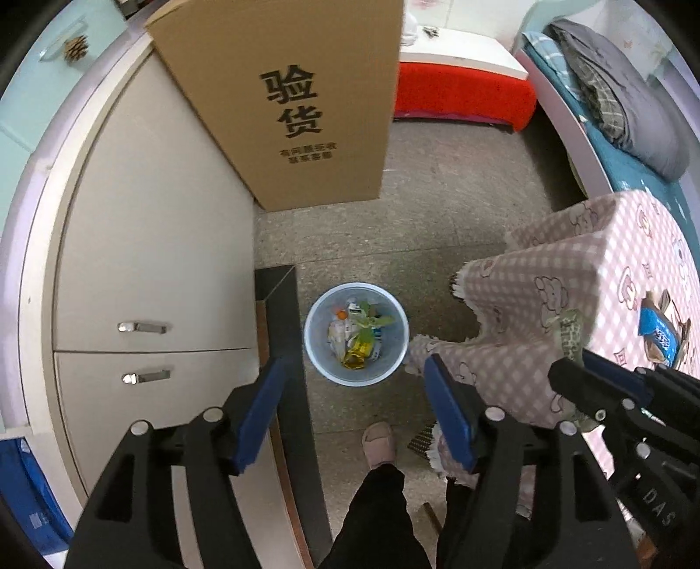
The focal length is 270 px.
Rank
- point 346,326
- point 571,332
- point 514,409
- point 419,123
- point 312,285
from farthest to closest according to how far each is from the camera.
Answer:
point 419,123 > point 312,285 > point 346,326 > point 514,409 > point 571,332

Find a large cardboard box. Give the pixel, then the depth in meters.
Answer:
[302,96], 0.450 meters

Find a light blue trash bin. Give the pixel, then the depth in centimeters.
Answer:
(315, 346), 66.6 centimeters

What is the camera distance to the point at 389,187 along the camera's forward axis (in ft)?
3.136

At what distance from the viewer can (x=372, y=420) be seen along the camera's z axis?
821 millimetres

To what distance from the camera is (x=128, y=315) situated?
28.1cm

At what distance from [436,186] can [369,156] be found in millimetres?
378

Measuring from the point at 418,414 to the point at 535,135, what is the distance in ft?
4.794

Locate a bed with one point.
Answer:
(599, 149)

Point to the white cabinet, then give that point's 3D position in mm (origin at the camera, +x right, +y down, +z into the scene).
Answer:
(145,263), at (-324, -46, 327)

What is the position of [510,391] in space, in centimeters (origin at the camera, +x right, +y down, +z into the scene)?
(19.4, 12.1, 27.2)

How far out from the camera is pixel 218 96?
15.33 inches

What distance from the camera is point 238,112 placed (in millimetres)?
452

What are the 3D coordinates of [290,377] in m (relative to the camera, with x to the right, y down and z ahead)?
(-0.206, 0.283, 0.853)

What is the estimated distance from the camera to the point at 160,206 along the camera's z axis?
36.5 cm

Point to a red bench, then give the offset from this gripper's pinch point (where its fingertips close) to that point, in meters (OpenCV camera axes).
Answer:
(460, 96), offset (0.423, -0.803, 0.657)

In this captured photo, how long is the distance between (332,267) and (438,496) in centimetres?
94.5

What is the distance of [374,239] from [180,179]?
0.656m

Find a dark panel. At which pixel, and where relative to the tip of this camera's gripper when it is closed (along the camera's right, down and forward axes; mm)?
(280, 307), offset (-243, 14, 763)

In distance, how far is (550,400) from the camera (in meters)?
0.209

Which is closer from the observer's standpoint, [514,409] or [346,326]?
[514,409]

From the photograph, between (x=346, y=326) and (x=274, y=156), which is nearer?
(x=274, y=156)

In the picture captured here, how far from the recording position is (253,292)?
2.814 ft
